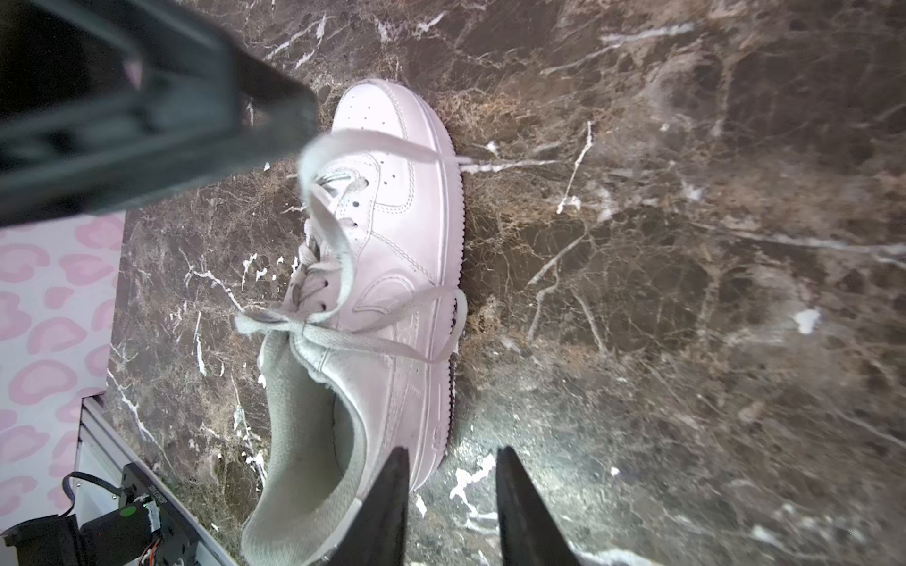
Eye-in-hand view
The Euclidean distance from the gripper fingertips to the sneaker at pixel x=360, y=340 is 8.8 cm.
